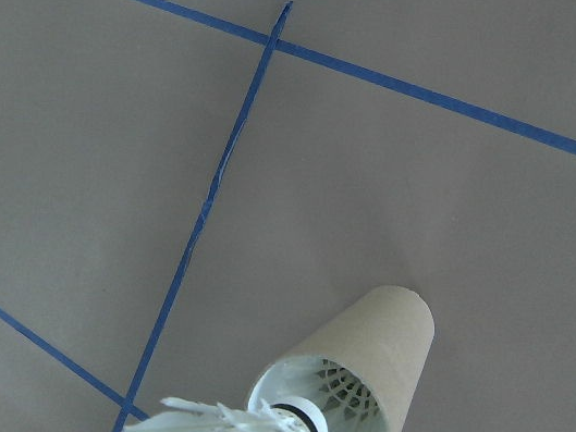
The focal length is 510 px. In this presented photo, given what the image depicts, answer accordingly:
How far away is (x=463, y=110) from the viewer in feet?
1.375

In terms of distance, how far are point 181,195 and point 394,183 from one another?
0.693 ft

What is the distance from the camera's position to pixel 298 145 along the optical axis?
468mm

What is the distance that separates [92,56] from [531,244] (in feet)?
1.557

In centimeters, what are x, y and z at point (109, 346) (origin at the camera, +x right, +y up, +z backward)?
(-19.0, -13.9, -54.1)

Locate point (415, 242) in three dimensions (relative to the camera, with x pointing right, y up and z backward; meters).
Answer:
(0.106, -0.022, -0.430)

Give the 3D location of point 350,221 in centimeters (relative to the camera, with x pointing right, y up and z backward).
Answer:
(5.4, -0.5, -45.0)

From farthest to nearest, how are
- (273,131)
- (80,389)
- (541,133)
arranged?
(80,389) → (273,131) → (541,133)

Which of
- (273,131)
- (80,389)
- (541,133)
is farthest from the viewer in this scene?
(80,389)

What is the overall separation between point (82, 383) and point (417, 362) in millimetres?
397

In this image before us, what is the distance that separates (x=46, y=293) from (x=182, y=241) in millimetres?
190

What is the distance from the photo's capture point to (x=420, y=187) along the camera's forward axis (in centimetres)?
42.9

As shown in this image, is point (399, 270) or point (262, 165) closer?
point (399, 270)

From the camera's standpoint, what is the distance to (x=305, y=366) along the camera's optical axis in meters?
0.262

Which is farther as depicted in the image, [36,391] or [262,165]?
[36,391]

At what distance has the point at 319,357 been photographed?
0.251 m

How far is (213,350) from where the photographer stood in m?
0.496

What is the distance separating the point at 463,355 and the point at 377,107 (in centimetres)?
21.7

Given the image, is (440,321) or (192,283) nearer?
(440,321)

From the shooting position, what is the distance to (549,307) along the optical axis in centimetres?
39.4

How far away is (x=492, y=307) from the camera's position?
1.338 ft

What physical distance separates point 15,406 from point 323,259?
0.412m

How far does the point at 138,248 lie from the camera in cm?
52.9
